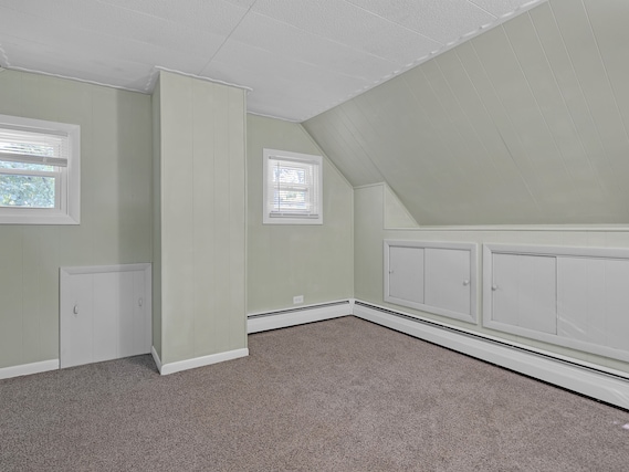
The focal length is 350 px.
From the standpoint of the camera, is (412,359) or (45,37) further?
(412,359)

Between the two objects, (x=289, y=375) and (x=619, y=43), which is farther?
(x=289, y=375)

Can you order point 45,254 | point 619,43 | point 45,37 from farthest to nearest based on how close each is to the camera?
point 45,254 > point 45,37 > point 619,43

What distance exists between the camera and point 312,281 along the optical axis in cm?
427

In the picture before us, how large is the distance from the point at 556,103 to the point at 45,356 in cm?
417

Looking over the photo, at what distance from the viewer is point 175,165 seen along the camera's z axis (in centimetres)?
275

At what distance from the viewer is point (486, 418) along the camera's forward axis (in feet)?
6.95

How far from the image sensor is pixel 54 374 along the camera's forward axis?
2.69m

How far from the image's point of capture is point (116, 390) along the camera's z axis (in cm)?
243

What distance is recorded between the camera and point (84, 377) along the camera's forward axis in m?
2.63

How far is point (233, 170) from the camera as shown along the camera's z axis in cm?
302

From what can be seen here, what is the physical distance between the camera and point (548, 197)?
9.22ft

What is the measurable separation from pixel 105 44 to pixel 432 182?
2.98m

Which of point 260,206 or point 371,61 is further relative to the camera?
point 260,206

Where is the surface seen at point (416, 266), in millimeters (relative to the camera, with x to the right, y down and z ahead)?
(1104, 337, 3790)

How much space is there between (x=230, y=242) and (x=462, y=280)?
220 centimetres

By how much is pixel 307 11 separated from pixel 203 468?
97.3 inches

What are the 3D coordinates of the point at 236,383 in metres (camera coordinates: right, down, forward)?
(-0.59, 1.10, 2.57)

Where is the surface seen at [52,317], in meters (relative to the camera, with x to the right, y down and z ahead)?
(-2.12, 0.66, 2.78)

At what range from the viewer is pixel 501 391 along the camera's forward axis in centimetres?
246

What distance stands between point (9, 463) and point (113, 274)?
5.12 ft

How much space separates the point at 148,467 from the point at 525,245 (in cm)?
297

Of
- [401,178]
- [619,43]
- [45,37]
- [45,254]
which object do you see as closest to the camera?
[619,43]
